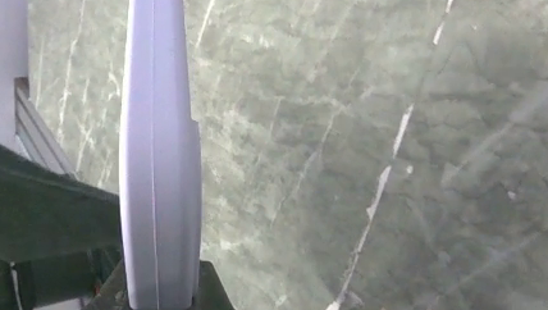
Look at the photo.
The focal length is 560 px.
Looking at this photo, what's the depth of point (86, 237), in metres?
0.203 m

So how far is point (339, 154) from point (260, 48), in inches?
2.6 in

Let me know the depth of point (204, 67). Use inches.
11.8 in

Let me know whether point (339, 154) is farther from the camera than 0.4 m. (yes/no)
no

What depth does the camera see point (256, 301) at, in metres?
0.286 m

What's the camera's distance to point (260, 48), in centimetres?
25.9 cm

